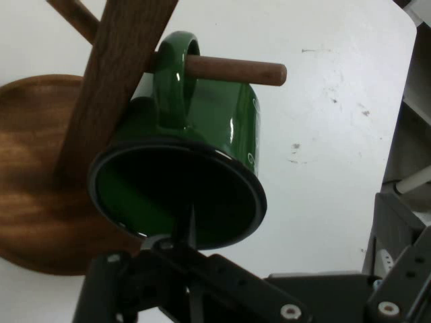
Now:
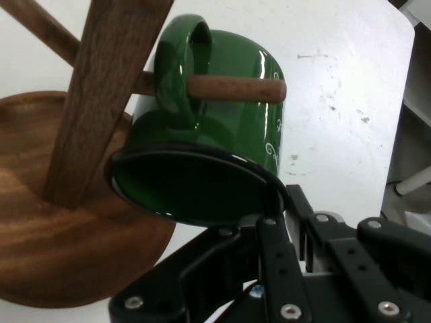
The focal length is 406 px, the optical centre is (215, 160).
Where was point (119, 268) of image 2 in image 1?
[125, 242]
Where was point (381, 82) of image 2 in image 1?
[382, 77]
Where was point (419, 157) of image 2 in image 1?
[420, 157]
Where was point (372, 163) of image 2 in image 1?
[371, 155]
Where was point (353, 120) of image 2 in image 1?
[354, 113]
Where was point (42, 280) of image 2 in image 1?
[53, 249]
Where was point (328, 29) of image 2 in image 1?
[333, 25]
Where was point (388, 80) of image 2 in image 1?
[390, 76]
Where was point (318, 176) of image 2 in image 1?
[318, 165]
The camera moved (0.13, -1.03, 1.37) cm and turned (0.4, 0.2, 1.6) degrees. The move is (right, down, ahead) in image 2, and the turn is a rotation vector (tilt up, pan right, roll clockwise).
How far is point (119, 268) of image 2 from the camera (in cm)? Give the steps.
Same point in image 1: (125, 242)
Lens distortion: small
Corrected for the turn = (125, 242) rotated by (-0.4, -0.2, -1.6) degrees = (126, 248)
Parallax in y = 248 - 268 = -20 px
Pixels from centre = 248 - 160 = 88 px
Depth = (focal length × move down - pixels from centre × move ahead) / parallax = (406 × (-1.03) - 88 × 1.37) / (-20) = (-418.18 - 120.56) / (-20) = -538.74 / (-20) = 26.9 cm
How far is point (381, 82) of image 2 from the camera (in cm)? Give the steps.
Same point in image 1: (382, 77)
Lens distortion: small
Corrected for the turn = (382, 77) rotated by (-0.4, -0.2, -1.6) degrees = (378, 75)
Parallax in y = 75 - 82 = -7 px, too small to triangulate
Estimated depth ≈ 51.9 cm
